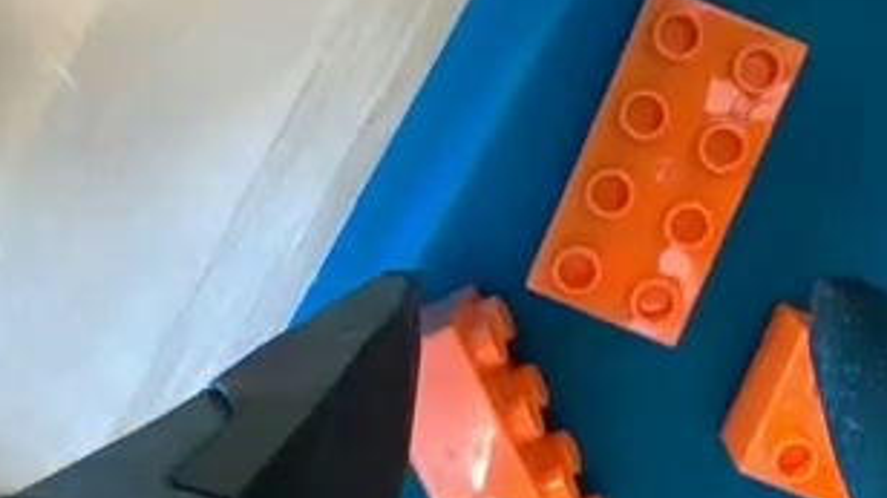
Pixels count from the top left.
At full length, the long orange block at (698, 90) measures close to 63 millimeters.
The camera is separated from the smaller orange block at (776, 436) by 182 millimeters.
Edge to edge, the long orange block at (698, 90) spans 31 millimeters.
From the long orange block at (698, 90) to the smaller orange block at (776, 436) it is 69 millimeters.
